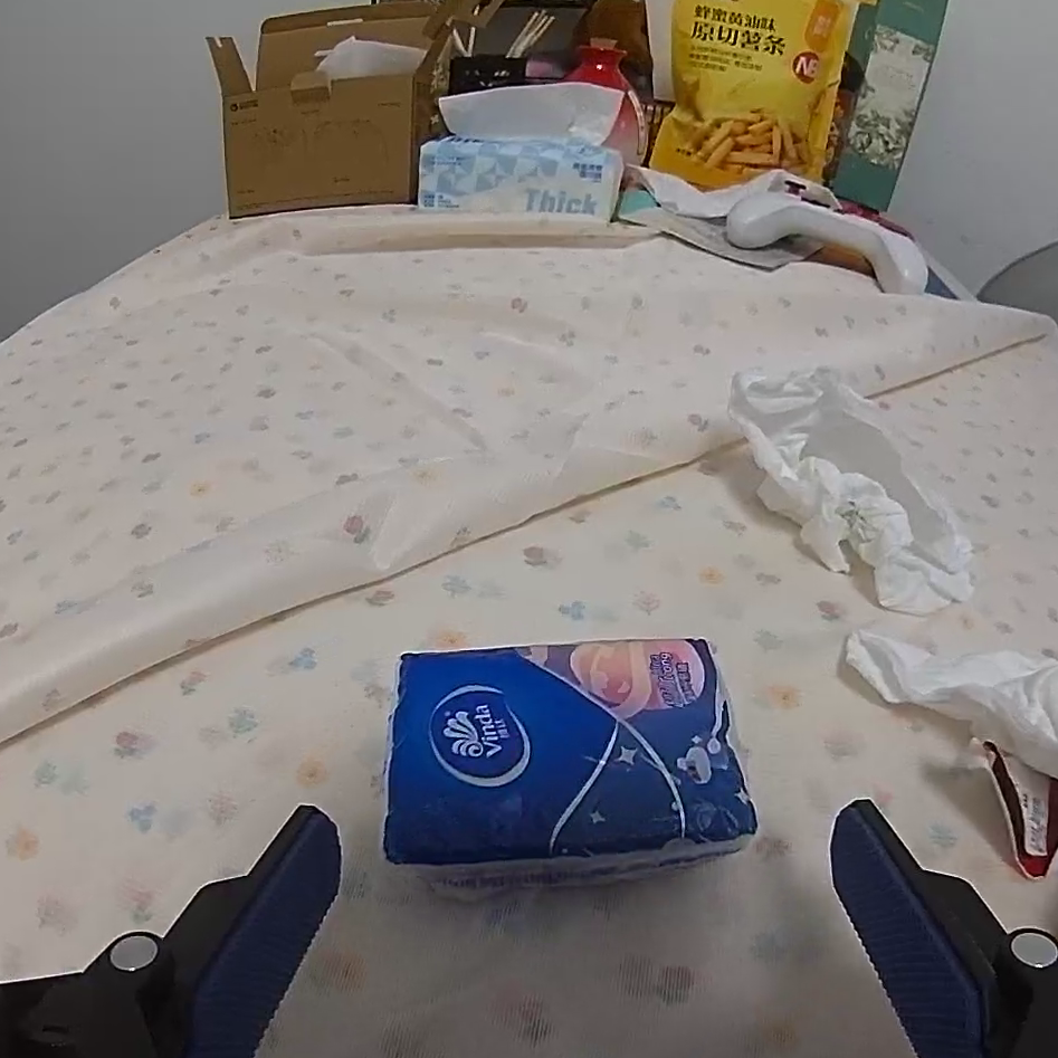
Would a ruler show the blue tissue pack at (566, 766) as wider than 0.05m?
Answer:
Yes
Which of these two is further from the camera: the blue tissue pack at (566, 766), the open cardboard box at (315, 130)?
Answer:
The open cardboard box
